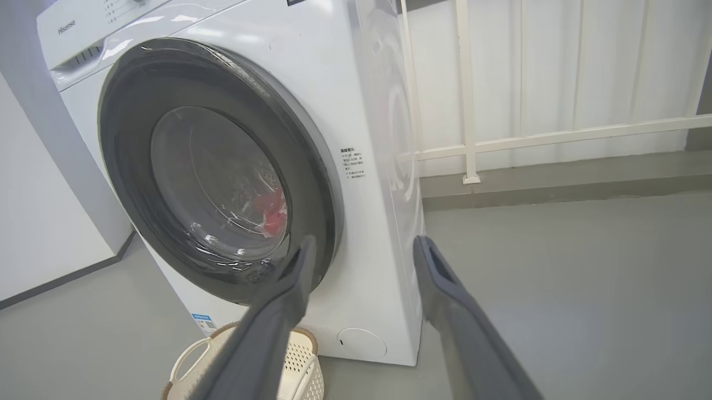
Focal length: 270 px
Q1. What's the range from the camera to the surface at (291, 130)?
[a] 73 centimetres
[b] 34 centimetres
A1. b

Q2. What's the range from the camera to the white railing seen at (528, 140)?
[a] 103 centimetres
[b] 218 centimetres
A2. a

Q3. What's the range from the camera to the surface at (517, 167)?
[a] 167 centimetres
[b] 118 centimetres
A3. b

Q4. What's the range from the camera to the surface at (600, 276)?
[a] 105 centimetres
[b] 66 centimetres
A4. b

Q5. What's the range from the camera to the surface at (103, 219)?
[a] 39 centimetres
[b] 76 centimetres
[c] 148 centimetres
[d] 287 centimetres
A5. c

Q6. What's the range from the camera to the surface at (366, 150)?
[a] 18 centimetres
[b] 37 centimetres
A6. b

